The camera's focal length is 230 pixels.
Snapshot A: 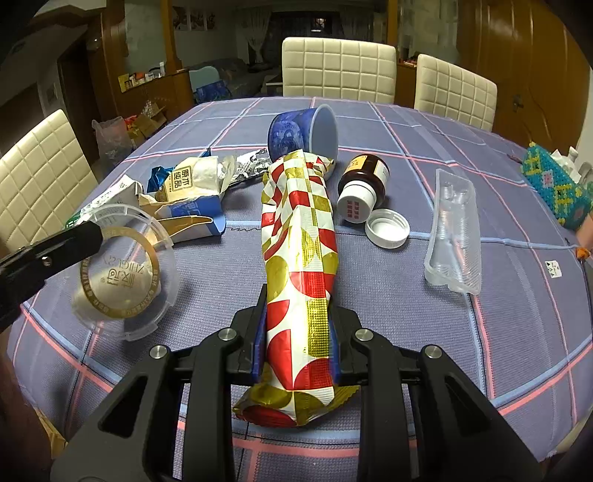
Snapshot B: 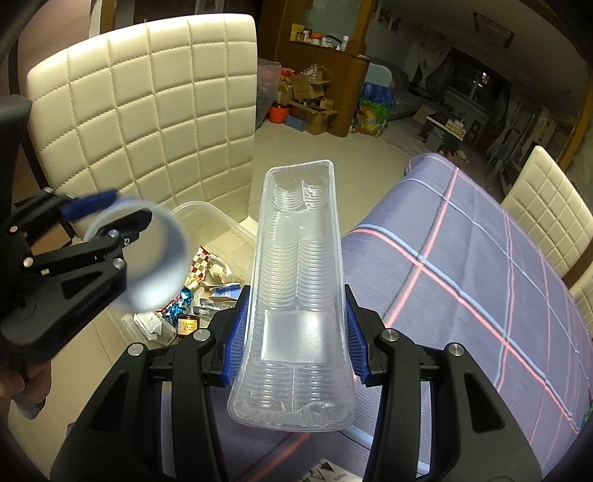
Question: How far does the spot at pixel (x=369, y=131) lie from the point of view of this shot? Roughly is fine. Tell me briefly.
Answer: 223 cm, roughly.

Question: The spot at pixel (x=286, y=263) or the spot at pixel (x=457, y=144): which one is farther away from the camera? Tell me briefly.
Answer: The spot at pixel (x=457, y=144), by depth.

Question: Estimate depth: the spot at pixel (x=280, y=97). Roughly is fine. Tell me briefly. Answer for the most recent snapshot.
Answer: 187 cm, roughly.

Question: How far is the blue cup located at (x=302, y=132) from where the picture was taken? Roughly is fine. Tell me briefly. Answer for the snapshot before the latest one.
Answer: Depth: 18 cm.

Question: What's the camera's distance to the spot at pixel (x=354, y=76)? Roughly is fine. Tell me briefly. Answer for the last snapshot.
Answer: It's roughly 162 cm from the lens.

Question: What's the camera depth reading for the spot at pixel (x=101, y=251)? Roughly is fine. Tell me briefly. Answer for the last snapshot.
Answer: About 9 cm from the camera.

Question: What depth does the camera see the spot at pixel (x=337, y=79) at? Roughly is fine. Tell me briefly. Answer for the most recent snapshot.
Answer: I'd estimate 170 cm.

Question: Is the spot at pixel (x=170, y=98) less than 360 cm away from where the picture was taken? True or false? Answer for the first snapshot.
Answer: true

